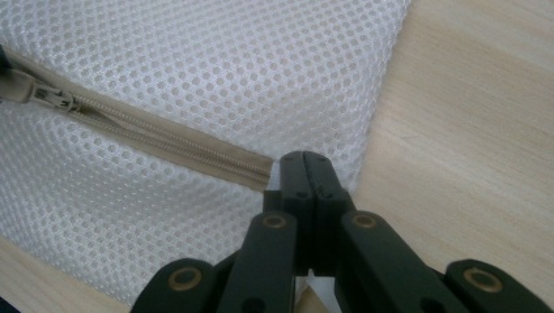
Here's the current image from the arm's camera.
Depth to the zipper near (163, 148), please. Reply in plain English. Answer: About 0.098 m.
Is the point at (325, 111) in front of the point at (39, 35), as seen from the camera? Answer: Yes
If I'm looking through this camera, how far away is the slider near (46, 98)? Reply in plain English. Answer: It's roughly 0.112 m from the lens.
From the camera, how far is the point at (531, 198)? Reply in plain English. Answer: That's 0.110 m.
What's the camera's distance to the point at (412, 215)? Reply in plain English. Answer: Maybe 0.112 m.
